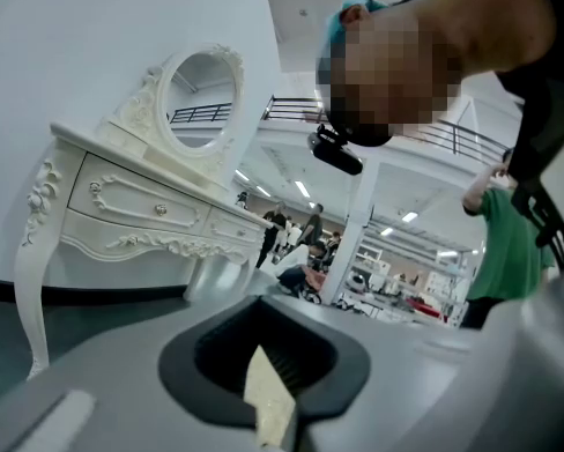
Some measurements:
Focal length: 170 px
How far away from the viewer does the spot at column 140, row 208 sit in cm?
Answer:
31.6 cm
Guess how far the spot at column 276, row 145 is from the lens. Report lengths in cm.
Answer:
323.9 cm
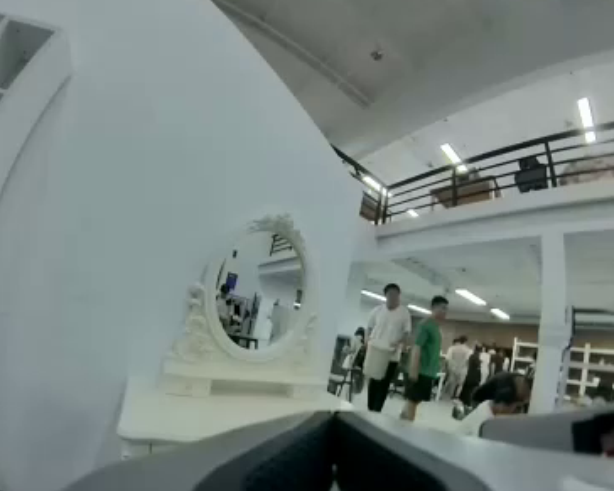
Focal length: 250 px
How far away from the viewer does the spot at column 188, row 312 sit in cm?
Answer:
95.6 cm
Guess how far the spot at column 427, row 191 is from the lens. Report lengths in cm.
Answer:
349.1 cm
